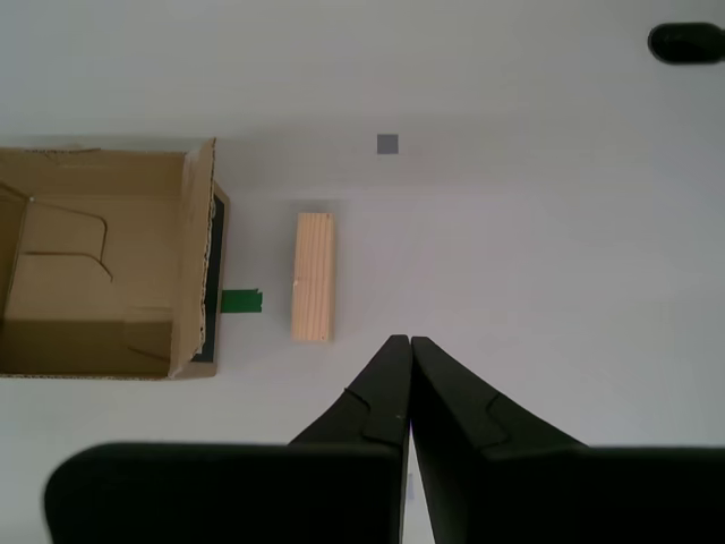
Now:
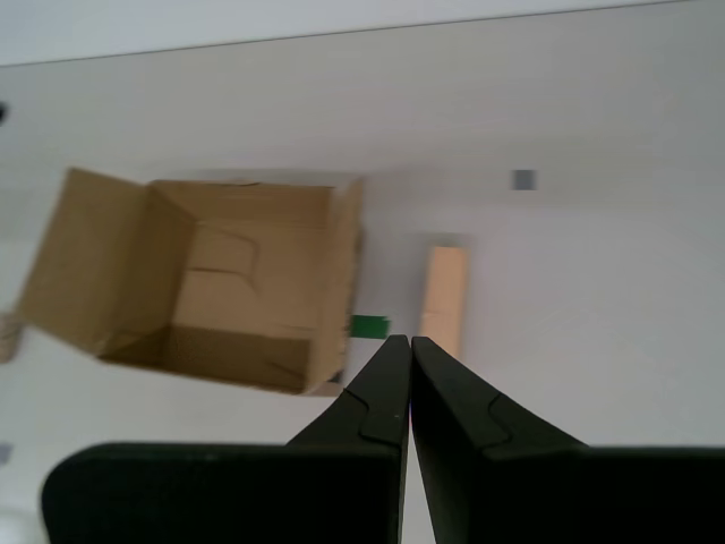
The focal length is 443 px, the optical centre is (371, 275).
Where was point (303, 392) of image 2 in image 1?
[165, 376]
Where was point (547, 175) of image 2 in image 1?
[408, 138]
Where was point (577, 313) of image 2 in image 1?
[440, 270]
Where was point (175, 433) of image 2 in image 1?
[21, 442]
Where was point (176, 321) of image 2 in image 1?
[10, 315]
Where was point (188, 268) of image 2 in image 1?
[22, 252]
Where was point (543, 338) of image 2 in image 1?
[411, 296]
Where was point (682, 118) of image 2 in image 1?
[522, 85]
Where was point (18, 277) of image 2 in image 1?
out of view
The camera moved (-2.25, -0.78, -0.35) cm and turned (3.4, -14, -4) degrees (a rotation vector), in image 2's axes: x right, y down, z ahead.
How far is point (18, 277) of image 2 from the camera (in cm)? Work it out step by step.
In image 1: out of view, so can't triangulate
Estimated depth ~ 63.2 cm
